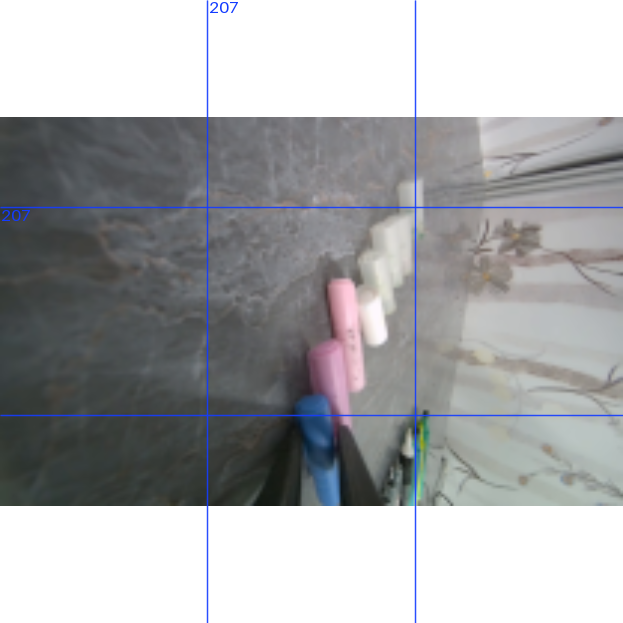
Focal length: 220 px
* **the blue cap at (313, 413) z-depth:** 9 centimeters.
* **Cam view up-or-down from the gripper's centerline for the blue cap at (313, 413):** Up.
